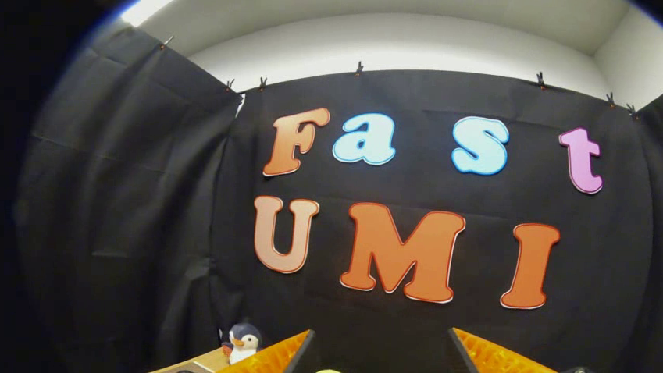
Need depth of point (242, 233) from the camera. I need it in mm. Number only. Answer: 1096
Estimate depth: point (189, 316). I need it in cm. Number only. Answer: 92.5
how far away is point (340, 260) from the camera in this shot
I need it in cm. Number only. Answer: 82.9
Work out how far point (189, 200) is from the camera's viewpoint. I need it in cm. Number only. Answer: 112.5
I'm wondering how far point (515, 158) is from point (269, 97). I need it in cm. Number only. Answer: 122.1
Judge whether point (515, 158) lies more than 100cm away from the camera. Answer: no
